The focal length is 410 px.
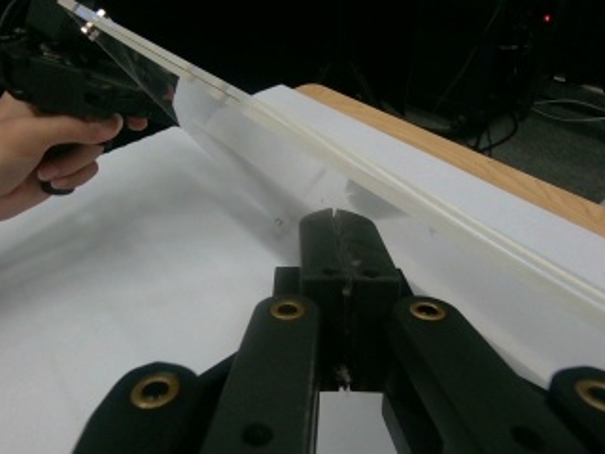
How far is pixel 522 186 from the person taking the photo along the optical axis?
45.0 centimetres

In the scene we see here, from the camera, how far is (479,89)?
1490 millimetres

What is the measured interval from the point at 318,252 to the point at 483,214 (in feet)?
1.130

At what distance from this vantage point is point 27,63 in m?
0.246

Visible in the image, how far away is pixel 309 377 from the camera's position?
57 millimetres

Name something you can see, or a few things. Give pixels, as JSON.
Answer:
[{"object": "strip", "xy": [290, 118]}]

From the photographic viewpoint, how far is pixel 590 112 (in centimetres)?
176.3

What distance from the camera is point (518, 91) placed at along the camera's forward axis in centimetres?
167.6

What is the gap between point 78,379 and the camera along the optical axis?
28.1cm

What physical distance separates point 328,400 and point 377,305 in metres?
0.207

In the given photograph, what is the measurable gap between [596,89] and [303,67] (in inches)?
52.56

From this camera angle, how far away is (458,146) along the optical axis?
509 mm

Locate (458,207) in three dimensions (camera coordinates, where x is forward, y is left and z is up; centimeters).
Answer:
(39.9, -15.0, 1.9)

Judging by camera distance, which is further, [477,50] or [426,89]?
[426,89]

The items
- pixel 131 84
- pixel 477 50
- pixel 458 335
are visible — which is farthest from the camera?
pixel 477 50

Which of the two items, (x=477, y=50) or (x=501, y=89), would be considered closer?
(x=477, y=50)

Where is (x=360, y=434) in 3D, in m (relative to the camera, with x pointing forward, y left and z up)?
(0.247, -0.035, -0.125)

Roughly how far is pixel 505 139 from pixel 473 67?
1.185 feet
